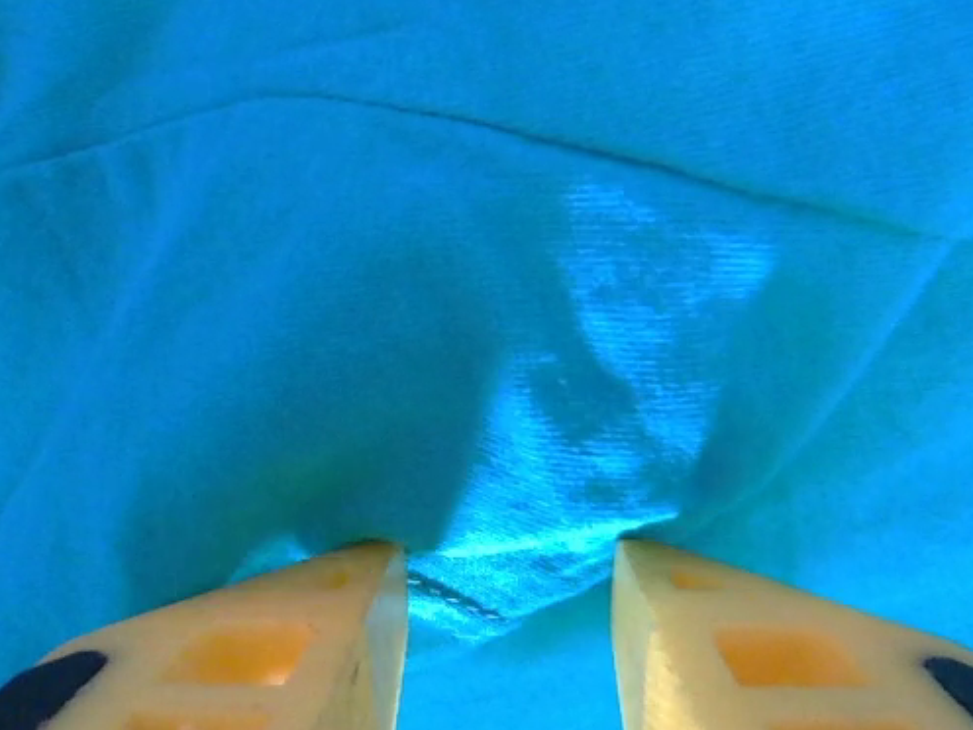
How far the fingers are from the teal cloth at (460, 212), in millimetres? 40
